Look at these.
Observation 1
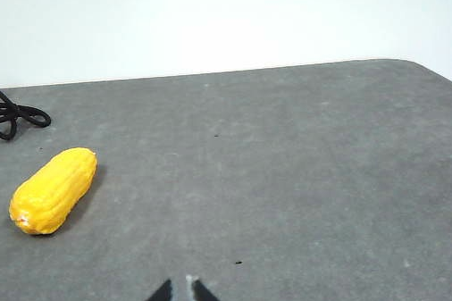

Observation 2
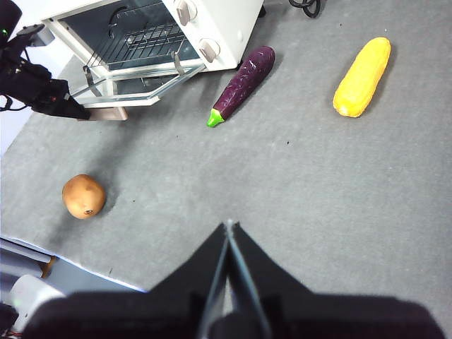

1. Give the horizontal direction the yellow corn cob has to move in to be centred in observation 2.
left
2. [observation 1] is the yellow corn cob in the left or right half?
left
